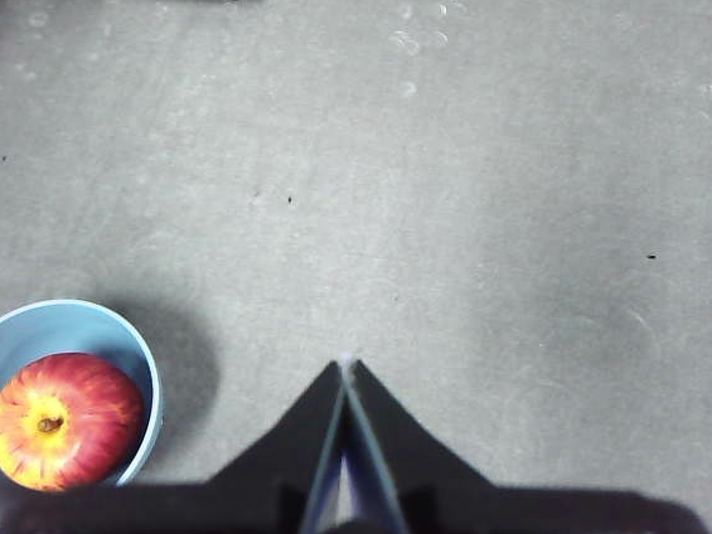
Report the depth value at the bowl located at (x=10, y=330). around 12.8 inches
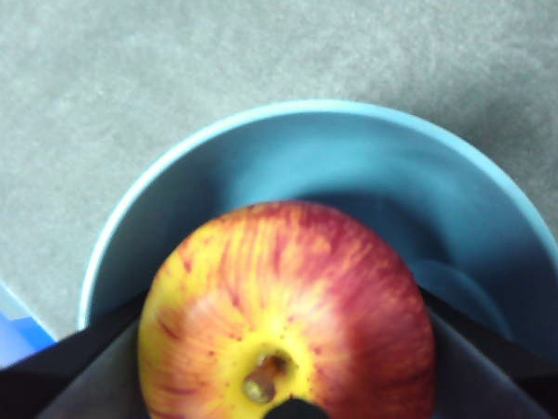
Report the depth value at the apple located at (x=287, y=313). around 3.3 inches
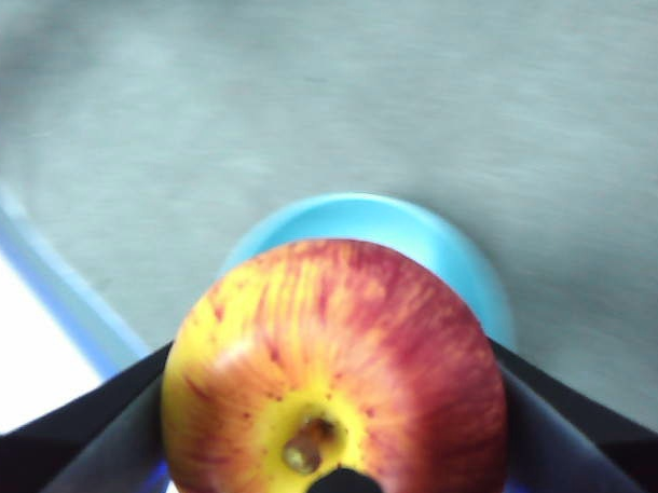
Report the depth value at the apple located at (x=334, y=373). around 3.3 inches
